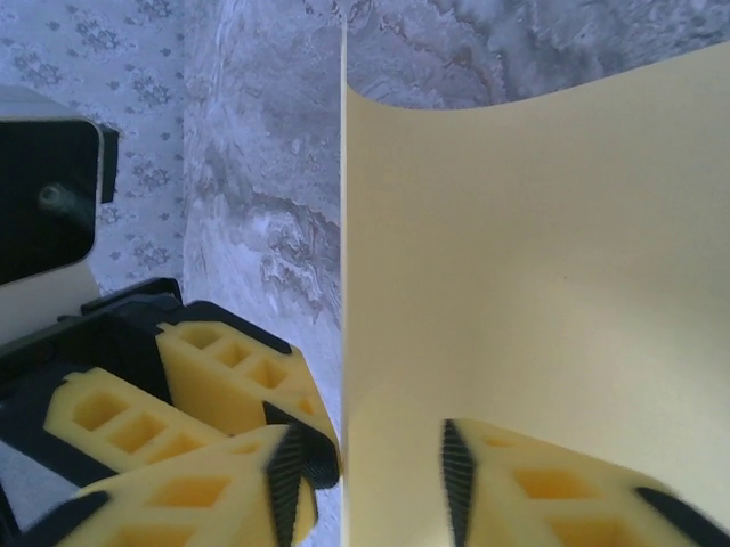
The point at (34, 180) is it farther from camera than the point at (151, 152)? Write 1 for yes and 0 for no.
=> 0
